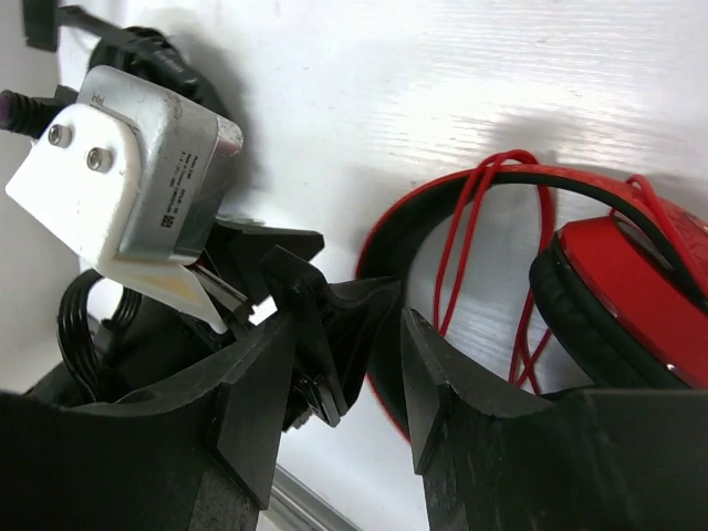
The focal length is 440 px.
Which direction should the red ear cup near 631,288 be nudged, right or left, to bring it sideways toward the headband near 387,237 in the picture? left
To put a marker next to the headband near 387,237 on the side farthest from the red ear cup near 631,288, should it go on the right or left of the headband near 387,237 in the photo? left
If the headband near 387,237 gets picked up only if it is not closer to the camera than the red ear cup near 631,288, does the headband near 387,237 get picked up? yes
